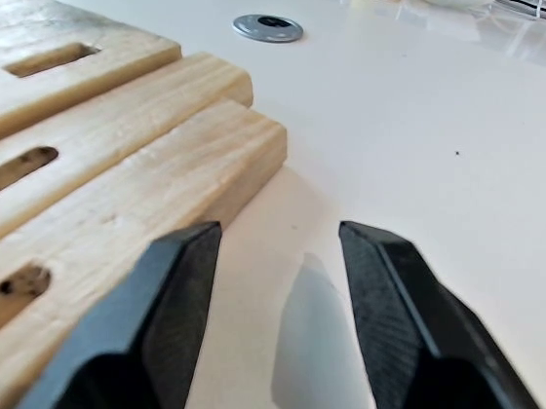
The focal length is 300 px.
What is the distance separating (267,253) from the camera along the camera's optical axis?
10.7 cm

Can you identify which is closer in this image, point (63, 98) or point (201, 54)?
point (63, 98)

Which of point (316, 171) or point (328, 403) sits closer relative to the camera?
point (328, 403)

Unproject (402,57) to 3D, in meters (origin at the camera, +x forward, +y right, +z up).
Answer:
(0.257, 0.108, 0.123)

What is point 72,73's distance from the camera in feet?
0.41

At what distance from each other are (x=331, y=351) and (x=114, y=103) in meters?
0.12

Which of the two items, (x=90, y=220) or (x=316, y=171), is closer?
(x=90, y=220)

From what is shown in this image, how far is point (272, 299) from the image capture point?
3.77 inches

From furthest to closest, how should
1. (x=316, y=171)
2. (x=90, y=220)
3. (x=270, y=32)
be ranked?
(x=270, y=32) → (x=316, y=171) → (x=90, y=220)

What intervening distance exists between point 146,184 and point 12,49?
0.338 feet

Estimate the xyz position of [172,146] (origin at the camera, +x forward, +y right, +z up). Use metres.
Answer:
(0.108, -0.037, 0.021)

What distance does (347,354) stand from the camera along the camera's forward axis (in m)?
0.09

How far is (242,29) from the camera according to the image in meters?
0.25

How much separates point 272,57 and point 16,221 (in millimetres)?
198

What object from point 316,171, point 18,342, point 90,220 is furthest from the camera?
point 316,171

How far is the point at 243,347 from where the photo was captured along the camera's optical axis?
0.08 meters

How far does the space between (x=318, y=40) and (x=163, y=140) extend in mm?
210

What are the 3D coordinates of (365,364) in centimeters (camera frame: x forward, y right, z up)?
(7.6, 2.4, -4.2)

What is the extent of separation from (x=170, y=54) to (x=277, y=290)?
13.0 centimetres

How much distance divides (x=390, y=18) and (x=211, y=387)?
15.57 inches

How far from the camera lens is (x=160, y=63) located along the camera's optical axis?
149 millimetres

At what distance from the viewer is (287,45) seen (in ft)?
0.81

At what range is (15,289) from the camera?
0.07 metres
